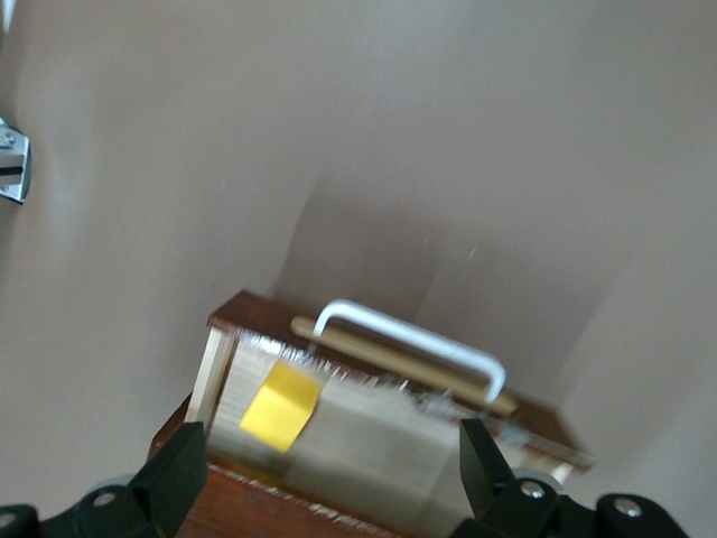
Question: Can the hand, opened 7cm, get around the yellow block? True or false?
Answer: true

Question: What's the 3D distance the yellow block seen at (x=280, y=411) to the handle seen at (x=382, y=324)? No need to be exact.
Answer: 12cm

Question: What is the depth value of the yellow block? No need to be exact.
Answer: 38cm

